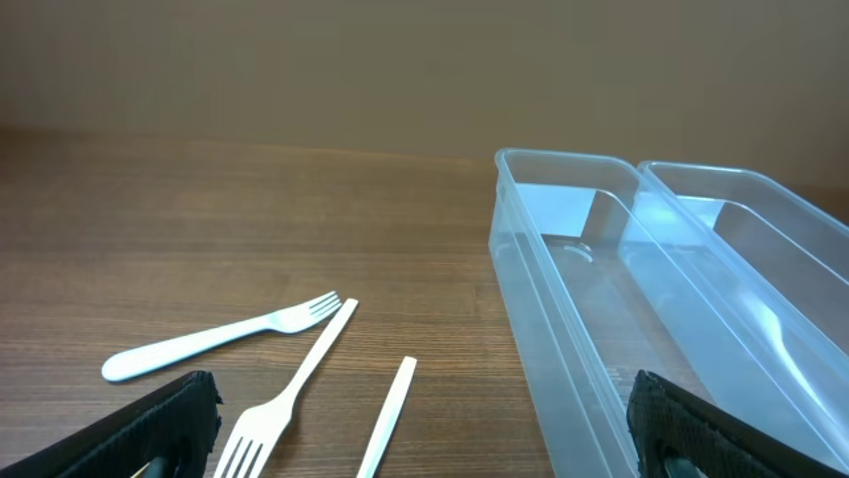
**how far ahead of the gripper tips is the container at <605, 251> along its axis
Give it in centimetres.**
32.6 cm

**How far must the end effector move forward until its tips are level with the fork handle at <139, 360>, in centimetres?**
14.7 cm

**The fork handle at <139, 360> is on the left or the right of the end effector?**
left

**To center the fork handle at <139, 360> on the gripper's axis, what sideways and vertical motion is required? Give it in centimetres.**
left 18.9 cm, then down 12.4 cm

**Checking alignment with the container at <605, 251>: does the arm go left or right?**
right

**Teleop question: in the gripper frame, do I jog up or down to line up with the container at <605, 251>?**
down

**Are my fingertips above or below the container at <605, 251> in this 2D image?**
below

